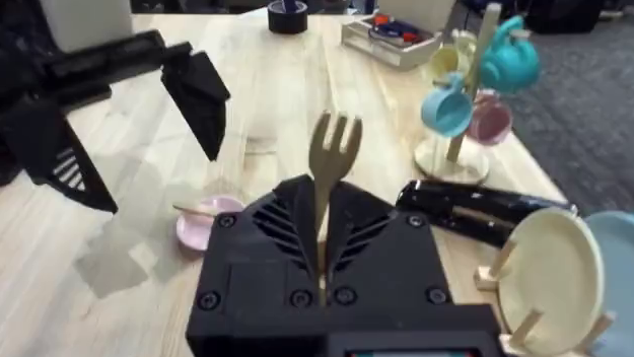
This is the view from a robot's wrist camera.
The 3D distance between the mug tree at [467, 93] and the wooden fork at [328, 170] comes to 0.308 meters.
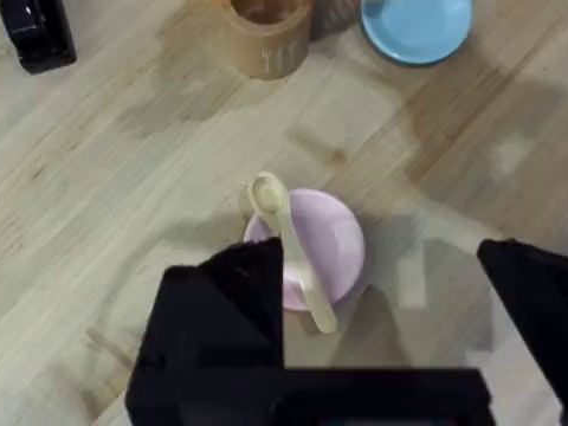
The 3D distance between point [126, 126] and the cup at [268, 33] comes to 0.120 meters.
